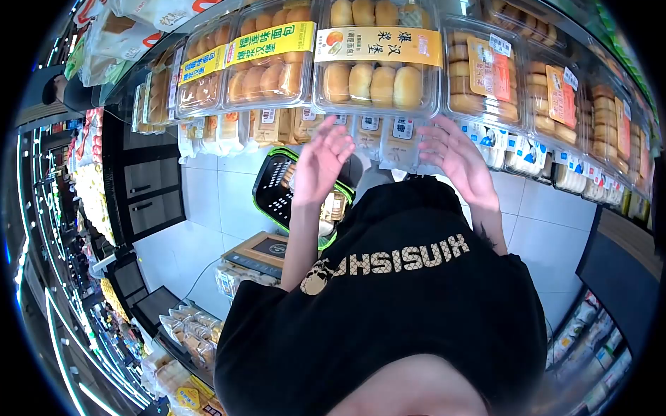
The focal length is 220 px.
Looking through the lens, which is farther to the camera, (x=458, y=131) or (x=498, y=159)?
(x=498, y=159)

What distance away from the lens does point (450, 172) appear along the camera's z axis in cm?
28.8

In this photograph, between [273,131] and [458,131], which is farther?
[273,131]

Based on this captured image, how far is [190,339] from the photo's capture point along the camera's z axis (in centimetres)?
71.6

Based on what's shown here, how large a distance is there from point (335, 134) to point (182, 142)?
86.9 centimetres

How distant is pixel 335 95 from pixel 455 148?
172 mm

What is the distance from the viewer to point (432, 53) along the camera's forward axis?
20.0cm

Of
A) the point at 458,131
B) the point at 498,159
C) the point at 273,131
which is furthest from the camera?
the point at 273,131

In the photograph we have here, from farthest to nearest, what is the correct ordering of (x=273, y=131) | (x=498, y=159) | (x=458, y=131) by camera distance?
(x=273, y=131), (x=498, y=159), (x=458, y=131)

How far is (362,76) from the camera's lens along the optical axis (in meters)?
0.244

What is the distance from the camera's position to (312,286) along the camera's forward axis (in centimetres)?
28.2

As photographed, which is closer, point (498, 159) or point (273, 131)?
point (498, 159)

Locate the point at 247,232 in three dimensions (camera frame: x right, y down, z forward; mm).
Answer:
(-805, 234, 1946)

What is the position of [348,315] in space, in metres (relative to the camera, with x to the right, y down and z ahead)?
(0.016, 0.119, 0.221)

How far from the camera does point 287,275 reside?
0.394m

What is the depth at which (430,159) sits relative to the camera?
0.287m

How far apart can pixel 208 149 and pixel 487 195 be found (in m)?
1.042

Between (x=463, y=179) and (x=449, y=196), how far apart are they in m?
0.156

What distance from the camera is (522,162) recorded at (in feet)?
1.497

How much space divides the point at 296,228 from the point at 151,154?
2.139 meters

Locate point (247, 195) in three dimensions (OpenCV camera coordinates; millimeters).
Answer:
(-741, -108, 1778)

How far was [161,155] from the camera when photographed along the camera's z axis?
162.3 cm

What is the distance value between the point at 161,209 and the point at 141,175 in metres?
0.538
